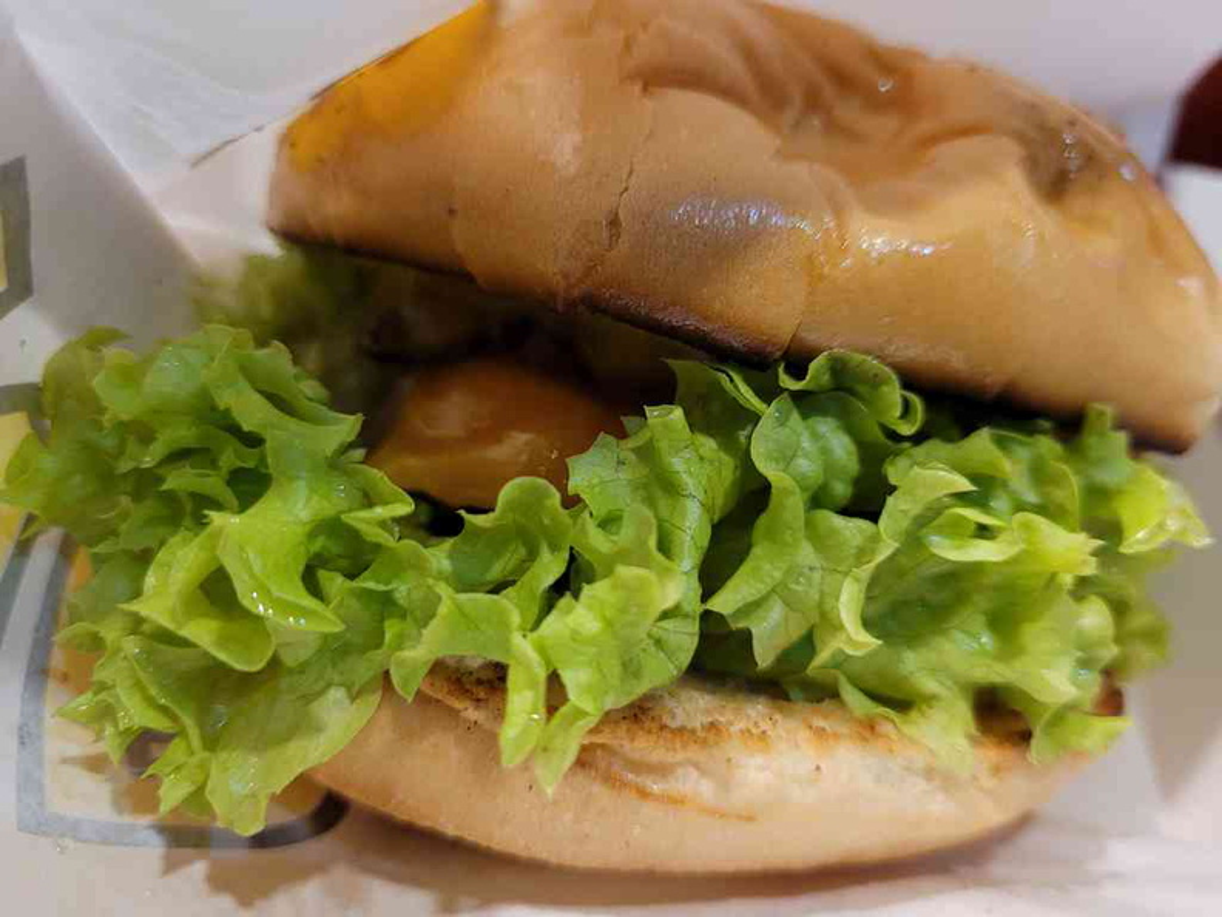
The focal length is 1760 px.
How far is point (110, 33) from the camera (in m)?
0.203
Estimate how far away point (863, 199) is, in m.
0.200
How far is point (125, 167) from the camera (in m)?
0.222
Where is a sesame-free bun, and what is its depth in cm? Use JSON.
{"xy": [682, 781], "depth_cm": 21.0}
